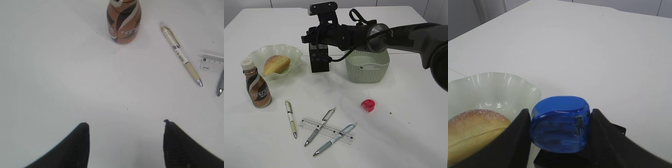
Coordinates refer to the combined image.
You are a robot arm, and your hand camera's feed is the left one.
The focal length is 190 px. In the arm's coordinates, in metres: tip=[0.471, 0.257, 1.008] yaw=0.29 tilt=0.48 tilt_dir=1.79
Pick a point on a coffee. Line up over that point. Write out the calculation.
Coffee: at (123, 20)
Spot straight below the gripper: (120, 117)
Offset right in the image ≈ 0.002 m
Offset up in the image ≈ 0.147 m
Image right, in the arm's axes = (cos(yaw), sin(yaw)) = (cos(0.29), sin(0.29)) = (0.958, 0.286)
Image up, in the arm's axes = (-sin(yaw), cos(yaw)) = (-0.286, 0.958)
Move = offset right * image right + offset up * image up = 0.002 * (0.958, 0.286) + 0.147 * (-0.286, 0.958) = (-0.040, 0.141) m
Target = tip + move = (0.471, 0.257) + (-0.040, 0.141) = (0.431, 0.398) m
Length of the move = sqrt((-0.040)^2 + 0.141^2) = 0.147 m
Lined up to begin with (within 0.02 m)? 0.147 >= 0.02, so no
